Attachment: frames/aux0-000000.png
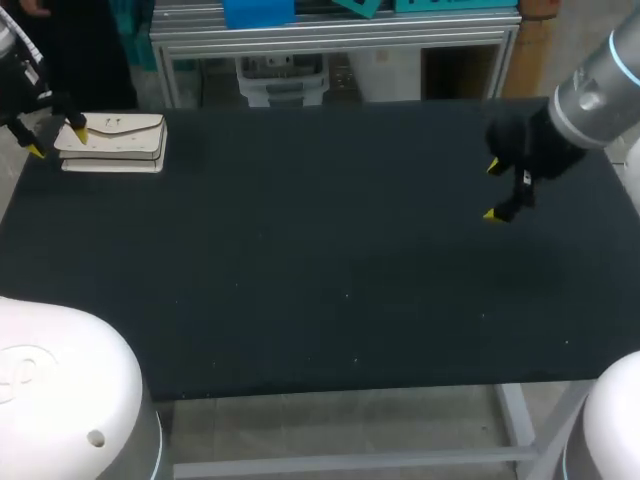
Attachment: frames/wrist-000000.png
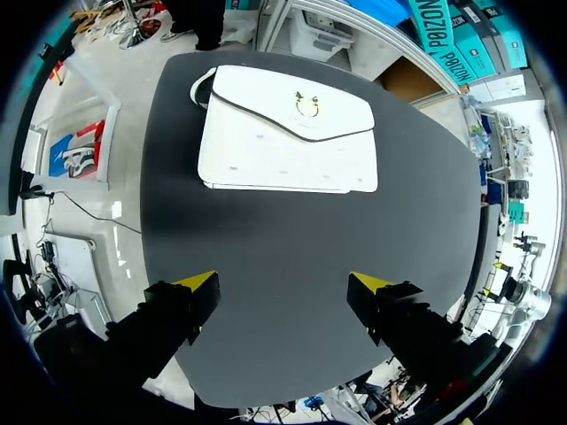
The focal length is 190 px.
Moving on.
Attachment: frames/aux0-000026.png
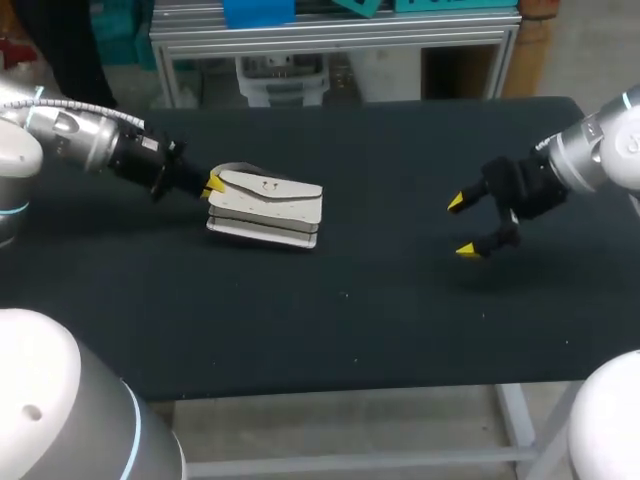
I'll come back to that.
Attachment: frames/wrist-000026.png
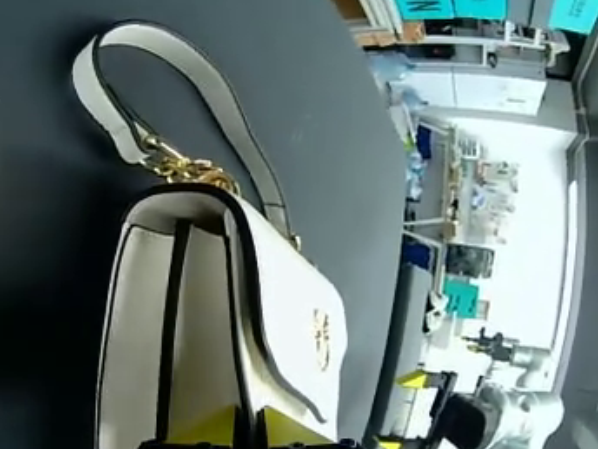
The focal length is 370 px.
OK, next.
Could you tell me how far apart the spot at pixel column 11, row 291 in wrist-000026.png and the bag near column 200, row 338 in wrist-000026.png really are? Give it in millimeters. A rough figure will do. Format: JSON {"result_mm": 74}
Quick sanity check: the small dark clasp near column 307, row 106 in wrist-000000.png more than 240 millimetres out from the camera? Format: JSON {"result": false}
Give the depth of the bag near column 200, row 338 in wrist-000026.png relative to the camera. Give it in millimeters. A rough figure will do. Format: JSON {"result_mm": 120}
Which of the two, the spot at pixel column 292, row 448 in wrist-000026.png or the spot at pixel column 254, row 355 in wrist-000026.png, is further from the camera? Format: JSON {"result": "spot at pixel column 254, row 355 in wrist-000026.png"}
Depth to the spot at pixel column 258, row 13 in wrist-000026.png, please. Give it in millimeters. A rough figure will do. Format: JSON {"result_mm": 244}
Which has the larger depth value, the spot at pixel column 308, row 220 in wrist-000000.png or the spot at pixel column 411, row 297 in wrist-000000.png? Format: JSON {"result": "spot at pixel column 308, row 220 in wrist-000000.png"}
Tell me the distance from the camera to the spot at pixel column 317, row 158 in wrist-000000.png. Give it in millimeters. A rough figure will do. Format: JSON {"result_mm": 176}
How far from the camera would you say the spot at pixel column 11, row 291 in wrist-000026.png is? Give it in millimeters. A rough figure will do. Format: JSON {"result_mm": 102}
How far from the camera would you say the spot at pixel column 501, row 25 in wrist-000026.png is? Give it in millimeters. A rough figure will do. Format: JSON {"result_mm": 2918}
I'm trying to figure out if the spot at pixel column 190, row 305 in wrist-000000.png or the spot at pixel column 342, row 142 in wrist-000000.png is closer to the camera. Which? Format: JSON {"result": "spot at pixel column 190, row 305 in wrist-000000.png"}
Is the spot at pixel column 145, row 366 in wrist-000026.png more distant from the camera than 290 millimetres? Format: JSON {"result": false}
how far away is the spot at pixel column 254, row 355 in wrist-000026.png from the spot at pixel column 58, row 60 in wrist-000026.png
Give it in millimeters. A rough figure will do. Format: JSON {"result_mm": 136}
